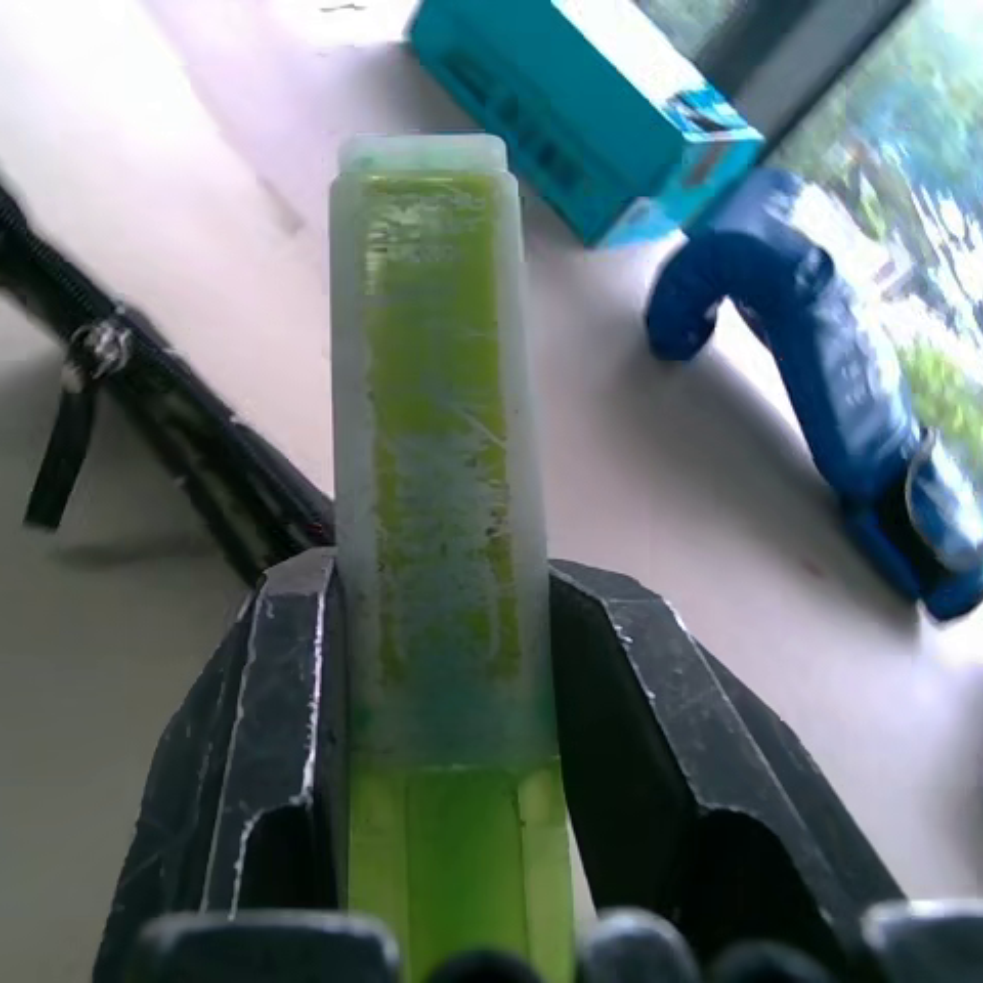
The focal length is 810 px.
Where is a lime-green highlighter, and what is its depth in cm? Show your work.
Location: (457, 797)
Edge pixels: (338, 564), (544, 557)
Span in the image = √((544 - 338)² + (564 - 557)²) = 206 px
True span ≈ 2.3 cm
Distance = focal length · true span / span in the image = 810 · 2.3 / 206 = 9.0 cm
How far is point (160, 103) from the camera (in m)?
0.39
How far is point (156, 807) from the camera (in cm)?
5.9
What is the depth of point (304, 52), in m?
0.48
